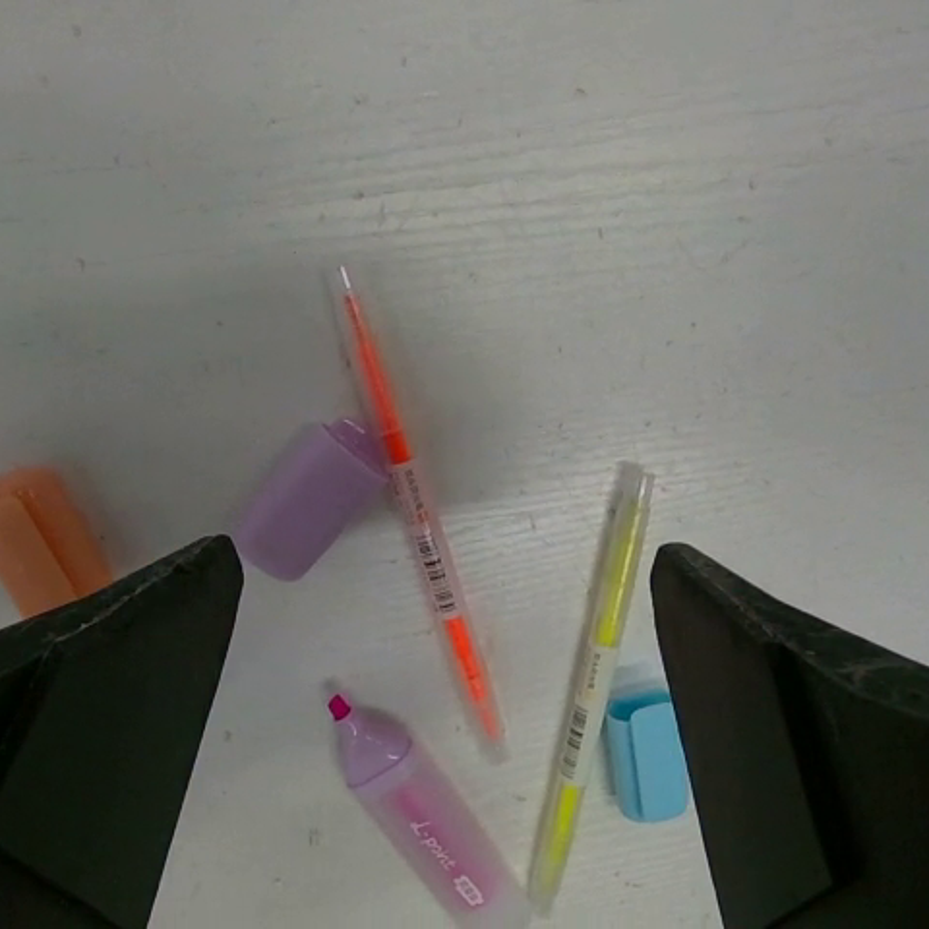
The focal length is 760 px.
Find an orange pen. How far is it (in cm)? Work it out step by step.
Position in the image: (430, 542)
Endpoints: (341, 270), (496, 752)
Size in pixels = sqrt((496 - 341)**2 + (752 - 270)**2) = 506 px
Physical size ~ 15.4 cm
Depth = focal length * physical size / size in pixels = 760 * 15.4 / 506 = 23.1 cm
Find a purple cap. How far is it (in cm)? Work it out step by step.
Position in the image: (326, 479)
Endpoints: (275, 464), (342, 529)
Size in pixels = sqrt((342 - 275)**2 + (529 - 464)**2) = 93 px
Physical size ~ 2.5 cm
Depth = focal length * physical size / size in pixels = 760 * 2.5 / 93 = 20.4 cm
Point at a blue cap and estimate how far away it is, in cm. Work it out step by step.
Position in the image: (641, 724)
Endpoints: (634, 690), (658, 821)
Size in pixels = sqrt((658 - 634)**2 + (821 - 690)**2) = 133 px
Physical size ~ 4.1 cm
Depth = focal length * physical size / size in pixels = 760 * 4.1 / 133 = 23.4 cm
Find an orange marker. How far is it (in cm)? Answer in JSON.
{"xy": [33, 537], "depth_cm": 18.9}
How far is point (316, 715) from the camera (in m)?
0.229
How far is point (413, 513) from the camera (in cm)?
21.2
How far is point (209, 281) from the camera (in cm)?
19.5
